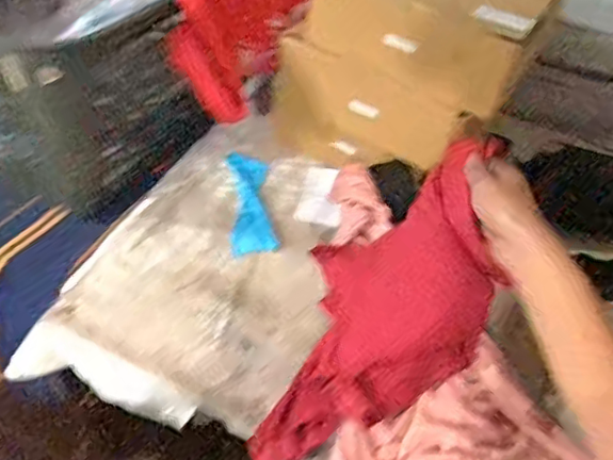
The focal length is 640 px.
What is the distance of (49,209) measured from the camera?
87.6 cm

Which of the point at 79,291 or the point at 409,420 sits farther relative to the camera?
the point at 79,291

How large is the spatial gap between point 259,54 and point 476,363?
0.520 meters

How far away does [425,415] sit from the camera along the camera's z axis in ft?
2.099

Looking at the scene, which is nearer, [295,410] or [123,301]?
[295,410]

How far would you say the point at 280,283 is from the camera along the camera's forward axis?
794mm

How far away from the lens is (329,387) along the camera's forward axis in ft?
2.198

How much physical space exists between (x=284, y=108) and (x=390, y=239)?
323 millimetres

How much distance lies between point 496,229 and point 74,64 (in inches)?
22.21

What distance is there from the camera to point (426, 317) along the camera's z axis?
0.707 meters

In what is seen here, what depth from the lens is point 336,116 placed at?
84.7cm

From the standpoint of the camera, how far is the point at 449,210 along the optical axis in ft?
2.279

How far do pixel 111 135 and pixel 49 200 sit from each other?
0.413 feet

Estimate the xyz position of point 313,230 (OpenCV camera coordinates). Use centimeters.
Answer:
(0.9, 0.0, 82.6)

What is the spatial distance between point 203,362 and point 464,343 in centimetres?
28.3

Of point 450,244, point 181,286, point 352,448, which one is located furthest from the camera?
point 181,286

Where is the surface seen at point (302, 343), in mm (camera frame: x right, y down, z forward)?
(-5, 131, 754)

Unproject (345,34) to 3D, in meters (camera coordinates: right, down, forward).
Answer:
(0.047, -0.235, 0.765)

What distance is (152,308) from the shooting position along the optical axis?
737mm

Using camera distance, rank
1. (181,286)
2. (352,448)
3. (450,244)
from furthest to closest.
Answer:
1. (181,286)
2. (450,244)
3. (352,448)

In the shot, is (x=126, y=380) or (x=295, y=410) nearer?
(x=295, y=410)

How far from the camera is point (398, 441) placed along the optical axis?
640 mm

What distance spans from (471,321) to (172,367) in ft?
1.071
